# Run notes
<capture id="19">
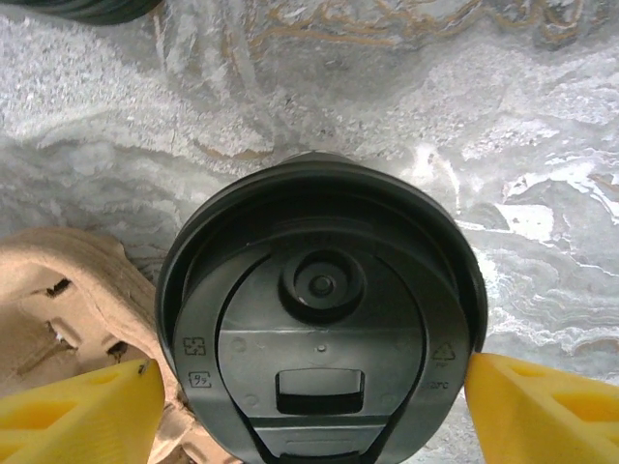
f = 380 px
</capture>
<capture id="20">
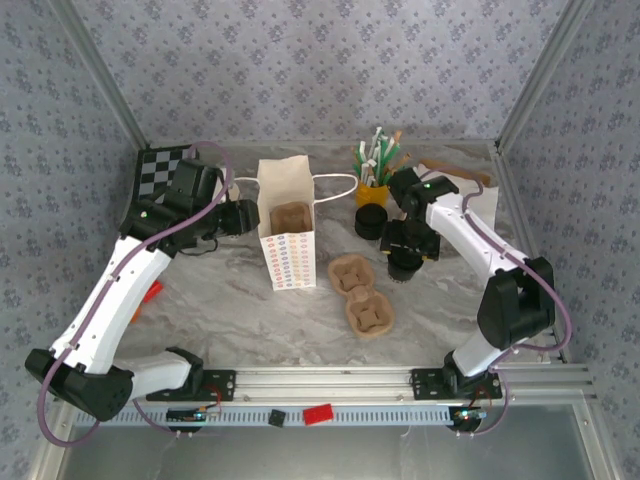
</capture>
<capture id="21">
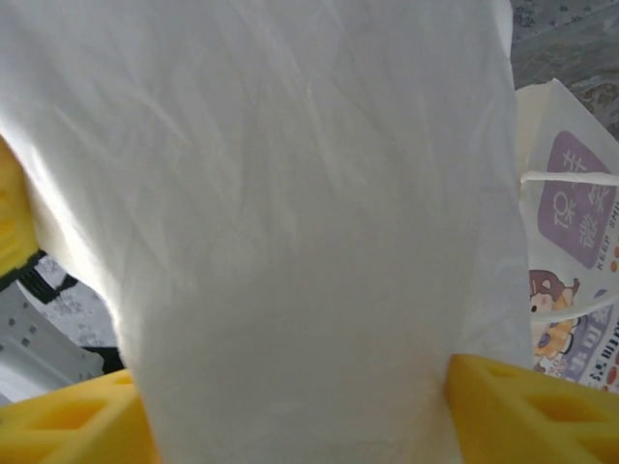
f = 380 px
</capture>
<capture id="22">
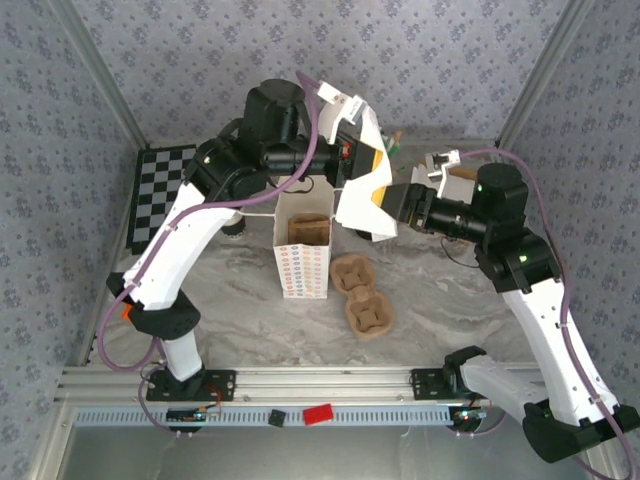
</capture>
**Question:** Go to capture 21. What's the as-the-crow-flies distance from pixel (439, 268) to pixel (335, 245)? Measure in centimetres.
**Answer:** 2.9 cm

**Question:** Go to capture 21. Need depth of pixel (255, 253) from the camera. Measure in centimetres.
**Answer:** 7.2 cm

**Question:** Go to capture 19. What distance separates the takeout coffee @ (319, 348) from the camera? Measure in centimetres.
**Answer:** 8.6 cm

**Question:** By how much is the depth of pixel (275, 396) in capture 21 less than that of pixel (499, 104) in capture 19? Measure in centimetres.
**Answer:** 11.0 cm

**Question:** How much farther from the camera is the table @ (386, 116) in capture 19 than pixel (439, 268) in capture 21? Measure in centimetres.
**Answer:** 9.5 cm

